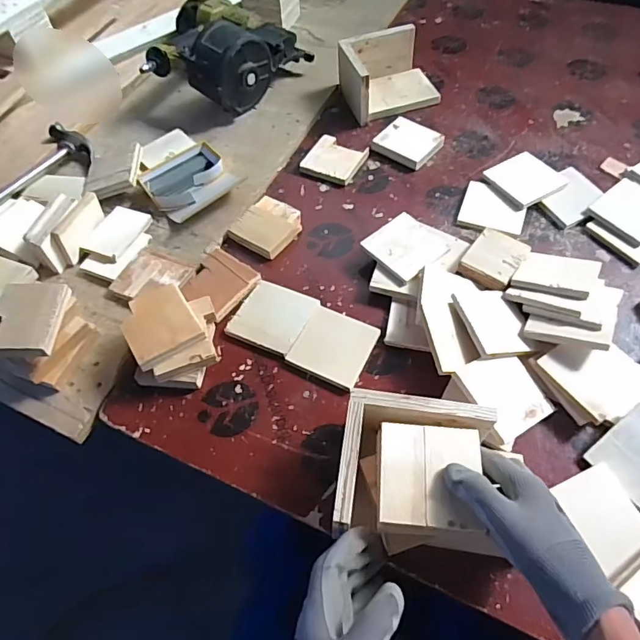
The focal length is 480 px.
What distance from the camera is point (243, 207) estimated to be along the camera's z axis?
73.1cm

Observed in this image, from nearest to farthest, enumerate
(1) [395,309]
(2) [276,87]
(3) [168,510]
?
(1) [395,309] → (2) [276,87] → (3) [168,510]

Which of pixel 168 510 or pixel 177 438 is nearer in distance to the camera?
pixel 177 438

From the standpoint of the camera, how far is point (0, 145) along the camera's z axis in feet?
2.574

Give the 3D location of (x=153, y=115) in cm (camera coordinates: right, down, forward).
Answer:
(-30.3, -37.3, 87.6)

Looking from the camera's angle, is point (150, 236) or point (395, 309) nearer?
point (395, 309)

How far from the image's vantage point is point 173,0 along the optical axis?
102.7cm

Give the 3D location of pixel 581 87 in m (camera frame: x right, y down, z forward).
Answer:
(0.461, -0.412, 0.851)

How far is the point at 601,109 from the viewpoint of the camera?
2.683 ft

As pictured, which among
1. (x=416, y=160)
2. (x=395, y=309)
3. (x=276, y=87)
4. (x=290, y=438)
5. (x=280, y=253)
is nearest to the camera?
(x=290, y=438)

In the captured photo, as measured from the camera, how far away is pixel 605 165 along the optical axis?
0.747 m

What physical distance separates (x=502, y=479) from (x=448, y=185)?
1.566ft

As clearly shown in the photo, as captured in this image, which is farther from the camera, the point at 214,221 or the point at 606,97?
the point at 606,97

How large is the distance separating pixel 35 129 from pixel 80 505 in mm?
883

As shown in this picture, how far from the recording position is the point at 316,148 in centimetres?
79.2

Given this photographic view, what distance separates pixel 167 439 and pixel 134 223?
1.098 feet

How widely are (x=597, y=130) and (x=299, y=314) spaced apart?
594 millimetres

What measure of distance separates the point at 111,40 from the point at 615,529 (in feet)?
3.688

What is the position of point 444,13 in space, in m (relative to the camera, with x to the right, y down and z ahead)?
(0.264, -0.651, 1.021)

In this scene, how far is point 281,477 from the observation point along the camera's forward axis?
523mm

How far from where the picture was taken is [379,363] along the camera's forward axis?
1.940 ft

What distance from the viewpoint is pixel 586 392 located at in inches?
21.23

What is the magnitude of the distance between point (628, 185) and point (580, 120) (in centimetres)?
17.1
